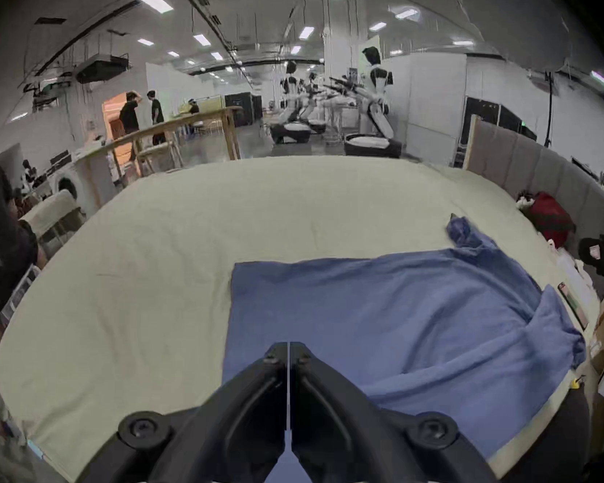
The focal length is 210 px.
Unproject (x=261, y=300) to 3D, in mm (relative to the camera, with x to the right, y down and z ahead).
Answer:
(-54, 78, 263)

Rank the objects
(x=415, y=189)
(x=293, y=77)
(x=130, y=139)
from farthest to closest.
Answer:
(x=293, y=77)
(x=130, y=139)
(x=415, y=189)

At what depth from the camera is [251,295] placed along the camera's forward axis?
0.270 metres

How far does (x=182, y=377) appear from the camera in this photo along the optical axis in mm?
170

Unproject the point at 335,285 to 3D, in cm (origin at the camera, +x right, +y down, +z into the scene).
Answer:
(4.7, 6.1, 28.1)

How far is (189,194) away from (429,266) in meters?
0.678

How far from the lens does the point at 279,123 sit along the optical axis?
3254 mm

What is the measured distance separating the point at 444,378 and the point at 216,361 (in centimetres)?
26.1

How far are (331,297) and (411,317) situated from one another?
112 mm

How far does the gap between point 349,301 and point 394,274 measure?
9.3 centimetres

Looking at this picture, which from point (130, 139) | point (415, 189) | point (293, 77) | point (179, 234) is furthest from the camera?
point (293, 77)

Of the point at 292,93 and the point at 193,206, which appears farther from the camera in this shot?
the point at 292,93

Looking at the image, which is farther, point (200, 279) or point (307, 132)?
point (307, 132)

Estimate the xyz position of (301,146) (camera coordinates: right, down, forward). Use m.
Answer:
(0.011, -1.608, 3.284)

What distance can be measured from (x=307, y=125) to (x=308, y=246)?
3.612 meters

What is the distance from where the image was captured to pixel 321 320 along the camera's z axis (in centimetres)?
23.6

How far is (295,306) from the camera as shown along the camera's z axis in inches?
9.98

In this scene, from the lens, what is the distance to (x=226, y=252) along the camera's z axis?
35.0 cm

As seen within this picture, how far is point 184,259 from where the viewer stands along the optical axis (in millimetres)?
335

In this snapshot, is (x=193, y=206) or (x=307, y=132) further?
(x=307, y=132)

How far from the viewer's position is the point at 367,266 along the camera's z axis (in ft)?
1.014

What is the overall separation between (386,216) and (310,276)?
26.8cm

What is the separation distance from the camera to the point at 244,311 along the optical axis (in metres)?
0.248
